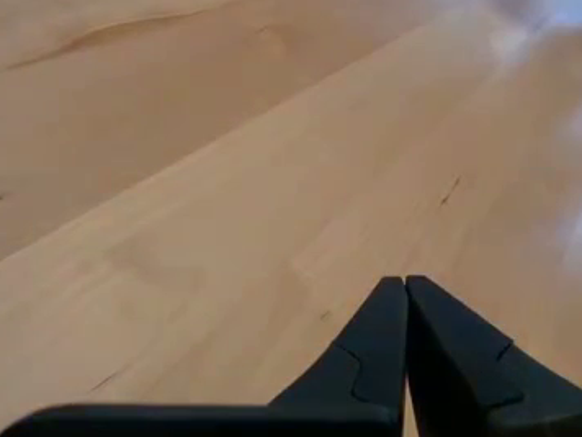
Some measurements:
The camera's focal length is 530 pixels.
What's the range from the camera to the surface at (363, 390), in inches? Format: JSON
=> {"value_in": 2.4}
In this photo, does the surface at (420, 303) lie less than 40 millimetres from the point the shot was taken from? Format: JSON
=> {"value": false}
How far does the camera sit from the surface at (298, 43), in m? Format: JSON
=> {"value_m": 0.235}
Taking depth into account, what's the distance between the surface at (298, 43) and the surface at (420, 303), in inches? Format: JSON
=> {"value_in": 6.8}
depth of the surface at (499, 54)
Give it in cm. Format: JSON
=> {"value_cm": 33.1}
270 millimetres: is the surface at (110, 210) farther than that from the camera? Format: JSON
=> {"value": false}
